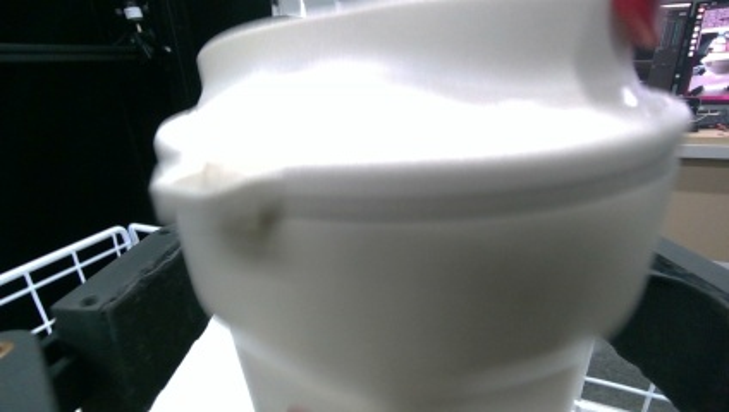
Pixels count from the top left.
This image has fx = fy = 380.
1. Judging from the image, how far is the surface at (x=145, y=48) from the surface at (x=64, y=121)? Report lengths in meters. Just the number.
0.297
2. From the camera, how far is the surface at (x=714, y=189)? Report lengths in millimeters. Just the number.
1182
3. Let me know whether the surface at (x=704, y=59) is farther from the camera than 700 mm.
yes
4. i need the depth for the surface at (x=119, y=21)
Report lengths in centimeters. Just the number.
105.1
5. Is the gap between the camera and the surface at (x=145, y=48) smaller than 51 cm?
no
